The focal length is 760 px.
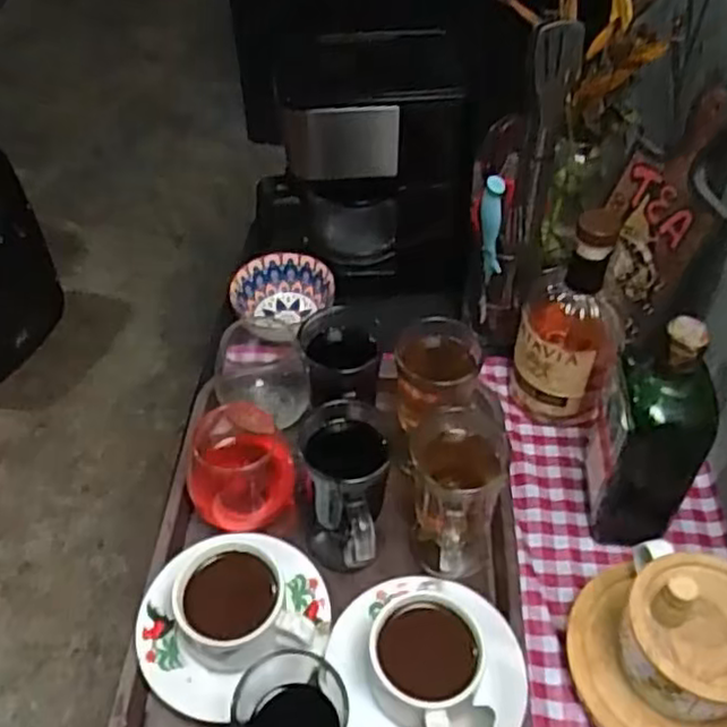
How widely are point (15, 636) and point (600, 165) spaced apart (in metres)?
1.172

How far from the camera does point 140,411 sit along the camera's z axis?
5.125 feet

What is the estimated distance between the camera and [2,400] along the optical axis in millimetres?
1566

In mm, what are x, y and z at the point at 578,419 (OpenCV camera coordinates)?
(209, 54, 742)

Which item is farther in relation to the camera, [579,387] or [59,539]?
[59,539]

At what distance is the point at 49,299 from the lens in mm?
1547

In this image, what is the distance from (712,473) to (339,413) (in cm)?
35.3

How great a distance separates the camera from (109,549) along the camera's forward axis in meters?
1.361

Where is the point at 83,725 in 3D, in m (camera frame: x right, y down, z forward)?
(-0.436, 0.562, 1.196)

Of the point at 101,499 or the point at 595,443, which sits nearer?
the point at 595,443

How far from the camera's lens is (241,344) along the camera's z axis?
786 mm

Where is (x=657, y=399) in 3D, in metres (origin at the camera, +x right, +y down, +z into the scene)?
(0.214, 0.026, 0.556)

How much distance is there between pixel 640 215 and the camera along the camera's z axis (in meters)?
0.742

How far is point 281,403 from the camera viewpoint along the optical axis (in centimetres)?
75.8

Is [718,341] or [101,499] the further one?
[101,499]

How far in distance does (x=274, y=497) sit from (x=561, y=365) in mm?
281

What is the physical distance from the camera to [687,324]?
1.725 feet

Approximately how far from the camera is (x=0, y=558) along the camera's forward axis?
1.362m

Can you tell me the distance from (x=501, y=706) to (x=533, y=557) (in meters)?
0.139

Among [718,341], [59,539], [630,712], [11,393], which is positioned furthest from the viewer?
[11,393]

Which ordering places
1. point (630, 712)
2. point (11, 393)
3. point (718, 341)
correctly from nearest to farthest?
point (630, 712) < point (718, 341) < point (11, 393)

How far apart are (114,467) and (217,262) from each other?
1.703 ft

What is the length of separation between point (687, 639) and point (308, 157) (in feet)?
1.697
